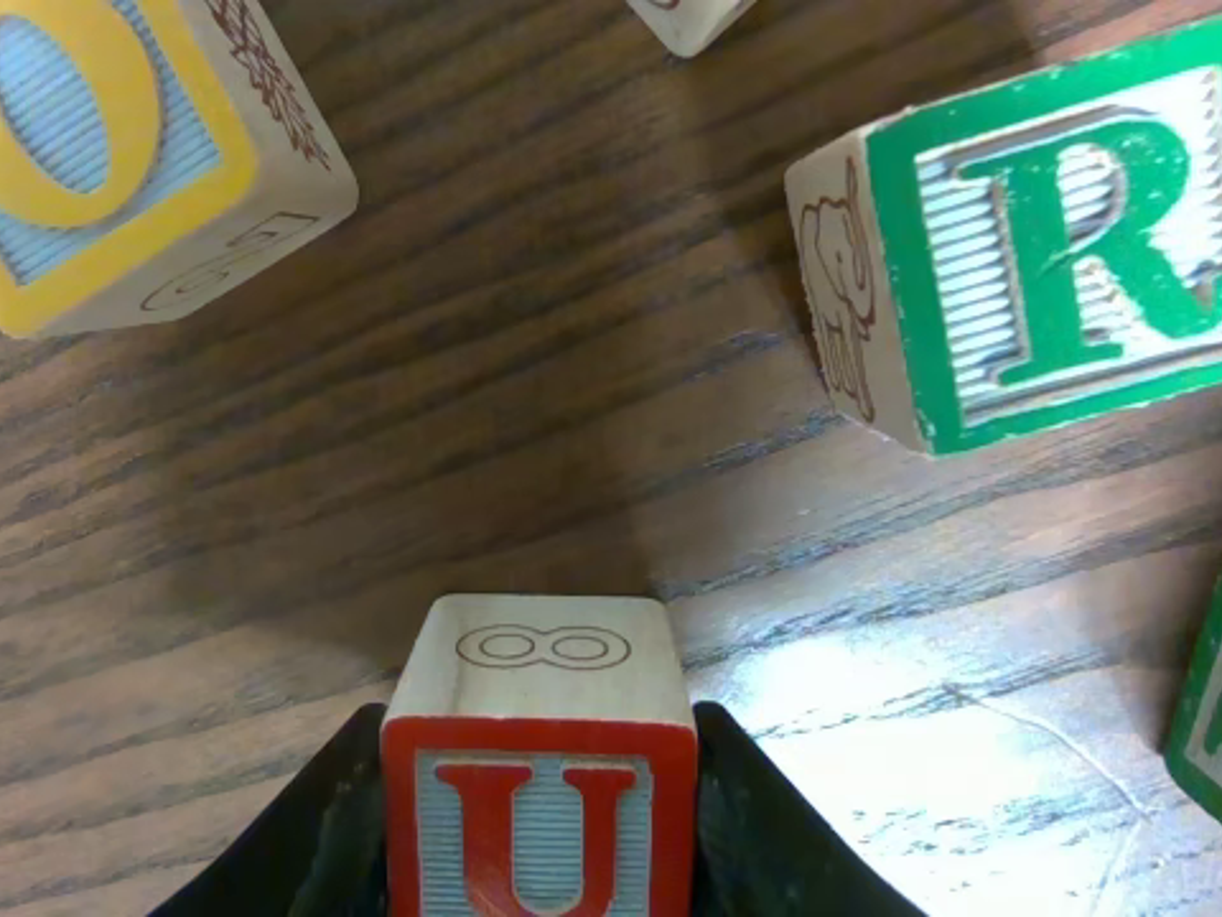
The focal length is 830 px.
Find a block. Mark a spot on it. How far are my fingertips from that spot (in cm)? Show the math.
Where the fingertips would meet: at (517, 751), depth ≈ 9.5 cm
Block: at (1042, 227), depth ≈ 6.4 cm
Forward = object depth − fingertip depth = 6.4 − 9.5 = -3.1 cm
Right of the fingertips ≈ 4.1 cm
Down from the fingertips ≈ -5.2 cm
Distance = √(forward² + right² + down²) = √((-3.1)² + 4.1² + (-5.2)²) = 7.3 cm
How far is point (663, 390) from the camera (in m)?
0.098
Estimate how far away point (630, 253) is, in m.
0.096
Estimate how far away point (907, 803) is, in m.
0.108
